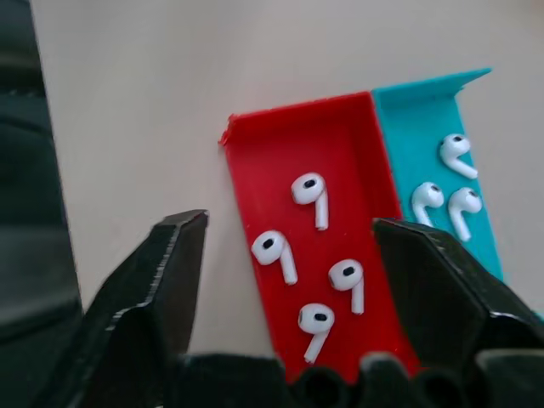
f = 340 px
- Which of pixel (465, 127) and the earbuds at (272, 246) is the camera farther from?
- Pixel (465, 127).
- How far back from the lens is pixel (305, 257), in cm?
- About 18.0cm.
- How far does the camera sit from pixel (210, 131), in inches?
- About 7.0in.
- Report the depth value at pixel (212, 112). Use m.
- About 0.177m.
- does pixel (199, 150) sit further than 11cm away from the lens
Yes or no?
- Yes.
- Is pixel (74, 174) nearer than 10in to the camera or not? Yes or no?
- Yes.
